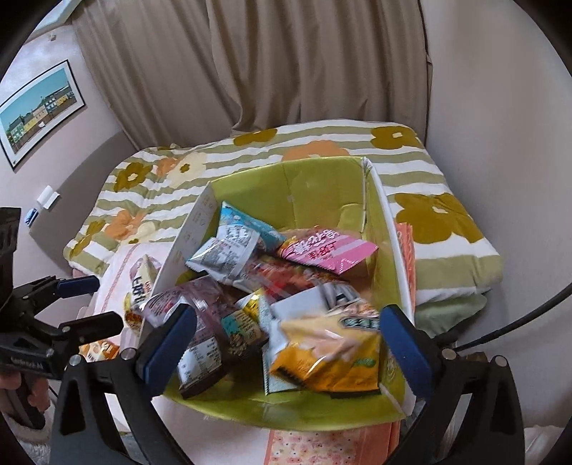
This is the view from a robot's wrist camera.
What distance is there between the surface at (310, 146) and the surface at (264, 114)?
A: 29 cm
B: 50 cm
B
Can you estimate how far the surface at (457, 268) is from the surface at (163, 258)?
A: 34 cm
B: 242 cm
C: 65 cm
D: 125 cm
C
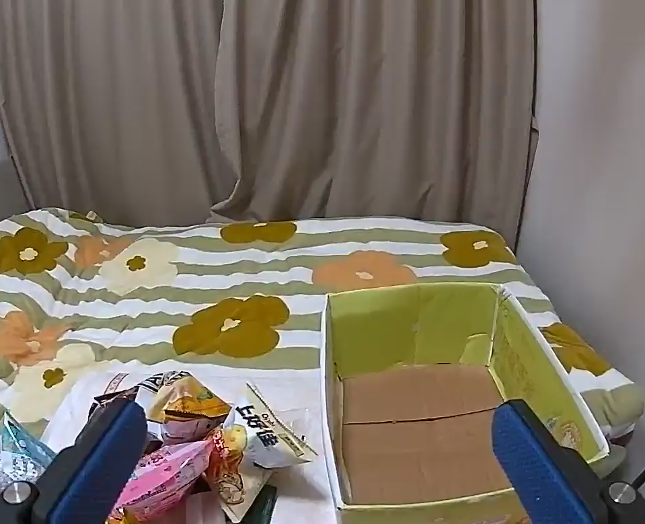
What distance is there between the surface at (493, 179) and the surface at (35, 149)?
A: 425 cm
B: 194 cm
B
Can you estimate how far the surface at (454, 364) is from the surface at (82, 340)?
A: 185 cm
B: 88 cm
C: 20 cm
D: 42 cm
B
